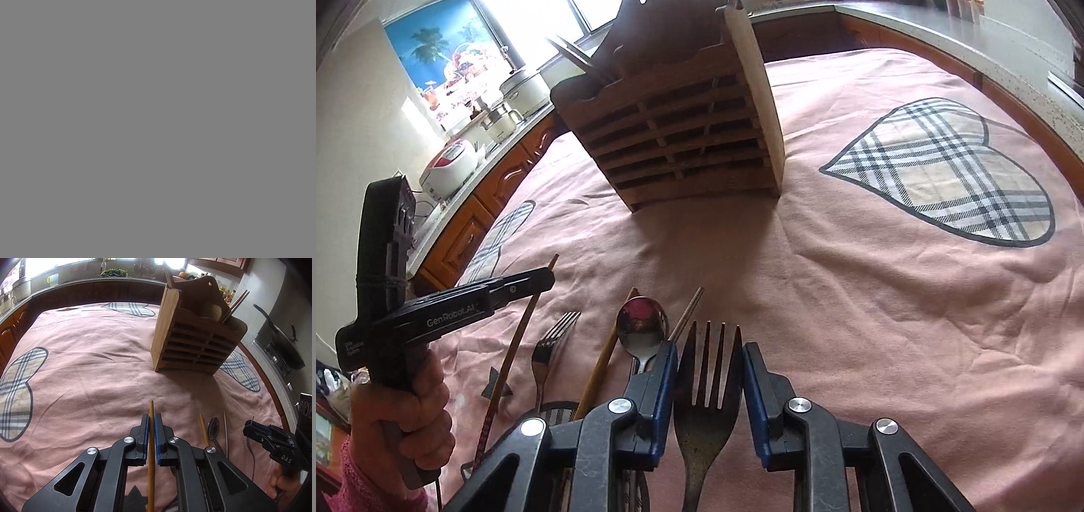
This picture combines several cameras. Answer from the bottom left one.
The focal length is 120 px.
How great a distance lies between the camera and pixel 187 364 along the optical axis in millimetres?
207

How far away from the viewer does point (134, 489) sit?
9.7 centimetres

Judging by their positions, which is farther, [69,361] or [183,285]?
[69,361]

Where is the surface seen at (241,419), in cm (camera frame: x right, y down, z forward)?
(18.7, 6.8, 18.7)

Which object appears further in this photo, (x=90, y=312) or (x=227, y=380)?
(x=90, y=312)

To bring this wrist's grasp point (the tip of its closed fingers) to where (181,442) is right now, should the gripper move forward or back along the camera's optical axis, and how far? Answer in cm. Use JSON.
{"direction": "back", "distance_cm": 5.4}

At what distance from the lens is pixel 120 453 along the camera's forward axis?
6.6 cm

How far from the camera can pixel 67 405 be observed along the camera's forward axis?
0.134 metres

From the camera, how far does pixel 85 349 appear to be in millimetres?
202

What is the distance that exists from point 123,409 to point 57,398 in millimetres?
101

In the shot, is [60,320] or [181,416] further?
[60,320]

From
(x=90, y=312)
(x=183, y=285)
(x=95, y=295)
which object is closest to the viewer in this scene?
(x=183, y=285)

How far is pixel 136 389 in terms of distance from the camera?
176 millimetres

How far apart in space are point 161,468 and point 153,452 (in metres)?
0.036

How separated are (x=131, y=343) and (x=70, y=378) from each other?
0.455 feet

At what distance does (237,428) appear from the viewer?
172 mm

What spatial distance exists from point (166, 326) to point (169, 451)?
0.148 m

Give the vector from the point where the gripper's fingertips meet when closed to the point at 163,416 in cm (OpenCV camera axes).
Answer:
(1.9, 0.6, 3.1)

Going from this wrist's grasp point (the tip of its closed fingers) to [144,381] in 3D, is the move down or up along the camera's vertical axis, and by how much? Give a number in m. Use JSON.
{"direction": "up", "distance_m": 0.041}

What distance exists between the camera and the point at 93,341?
219 millimetres

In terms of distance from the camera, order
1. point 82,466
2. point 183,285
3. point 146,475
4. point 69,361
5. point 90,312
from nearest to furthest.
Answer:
1. point 82,466
2. point 146,475
3. point 183,285
4. point 69,361
5. point 90,312

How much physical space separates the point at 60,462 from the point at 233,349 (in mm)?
324

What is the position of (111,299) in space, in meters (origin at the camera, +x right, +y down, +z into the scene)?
(-0.383, -0.850, 0.921)

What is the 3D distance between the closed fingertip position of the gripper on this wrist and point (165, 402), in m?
0.049

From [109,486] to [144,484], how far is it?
90 millimetres

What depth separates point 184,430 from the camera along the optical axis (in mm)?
154

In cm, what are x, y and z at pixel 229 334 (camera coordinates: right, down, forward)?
(12.9, -8.5, 15.4)
